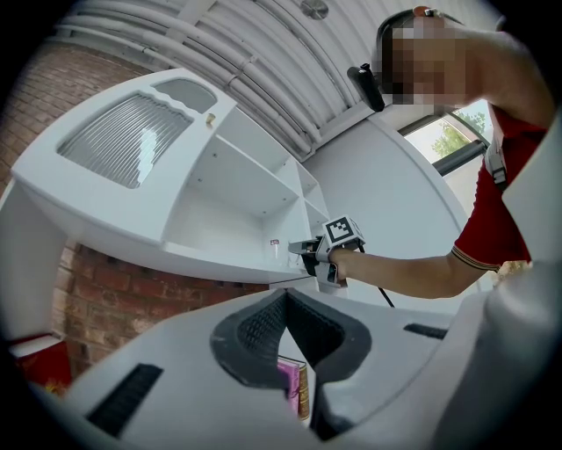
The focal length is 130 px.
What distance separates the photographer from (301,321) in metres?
0.09

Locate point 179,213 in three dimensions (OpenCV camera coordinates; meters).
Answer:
(-0.350, -0.038, 0.384)

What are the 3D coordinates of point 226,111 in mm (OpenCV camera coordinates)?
(-195, -393, 357)

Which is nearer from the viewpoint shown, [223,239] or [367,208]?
[223,239]

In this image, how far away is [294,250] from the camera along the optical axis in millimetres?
370

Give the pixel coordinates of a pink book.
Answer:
[291,387]

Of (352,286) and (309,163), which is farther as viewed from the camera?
(309,163)

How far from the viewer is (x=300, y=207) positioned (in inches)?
20.97

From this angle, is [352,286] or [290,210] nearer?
[290,210]

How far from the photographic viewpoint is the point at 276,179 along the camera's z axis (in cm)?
46.9

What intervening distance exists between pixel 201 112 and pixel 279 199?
16.79 inches

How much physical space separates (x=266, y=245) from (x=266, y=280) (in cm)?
19.1

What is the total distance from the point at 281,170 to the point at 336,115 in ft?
4.50

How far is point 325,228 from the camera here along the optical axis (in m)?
0.30

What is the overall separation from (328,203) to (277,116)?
0.92 m

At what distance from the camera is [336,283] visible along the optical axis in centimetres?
27.1

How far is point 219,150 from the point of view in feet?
1.13

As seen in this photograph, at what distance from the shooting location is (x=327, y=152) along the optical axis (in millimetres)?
1413
